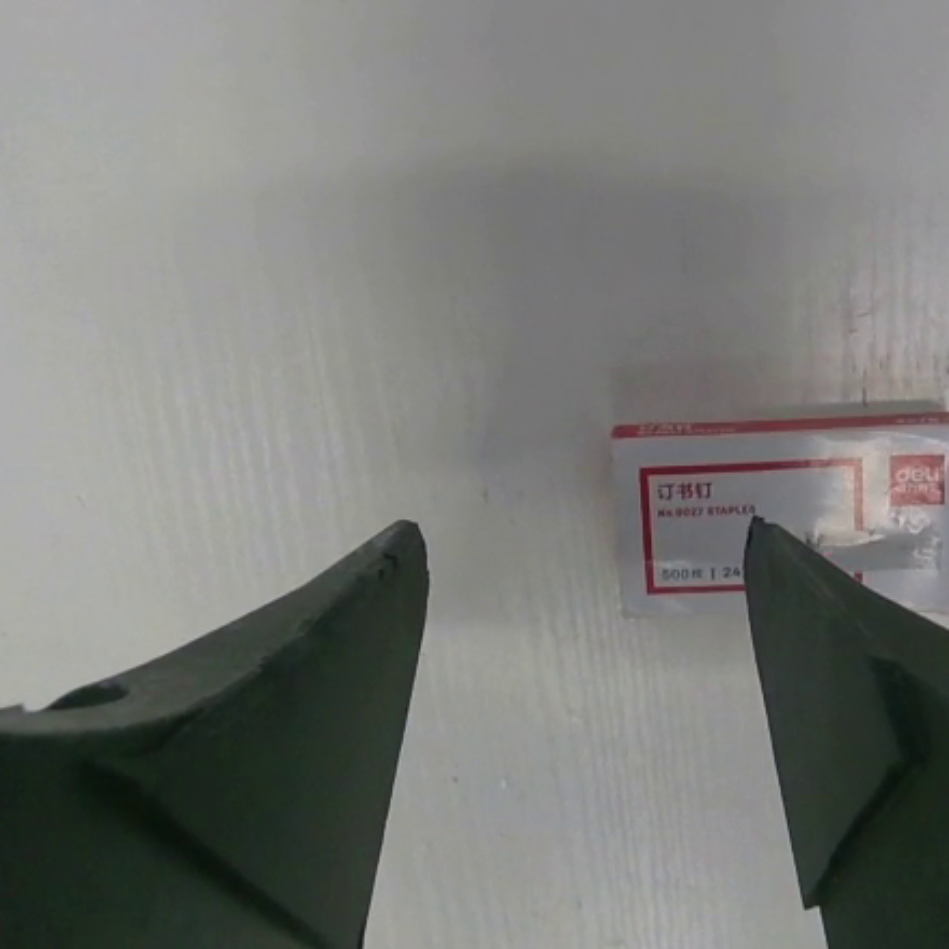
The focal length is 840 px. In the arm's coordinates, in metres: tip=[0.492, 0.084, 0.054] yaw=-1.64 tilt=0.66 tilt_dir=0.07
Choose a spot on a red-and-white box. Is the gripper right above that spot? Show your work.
Red-and-white box: at (865, 484)
Spot straight below the gripper: (602, 487)
Gap right in the image: about 0.053 m
Gap up in the image: about 0.006 m
Image right, in the arm's axes = (cos(yaw), sin(yaw)) = (cos(-1.64), sin(-1.64)) = (-0.069, -0.998)
Image up, in the arm's axes = (-sin(yaw), cos(yaw)) = (0.998, -0.069)
Move = gap right * image right + gap up * image up = 0.053 * (-0.069, -0.998) + 0.006 * (0.998, -0.069) = (0.002, -0.053) m
New position = tip + move = (0.492, 0.084) + (0.002, -0.053) = (0.494, 0.031) m
Distance to move = sqrt(0.002^2 + (-0.053)^2) = 0.053 m
Lined up (within 0.02 m)? 0.053 >= 0.02, so no
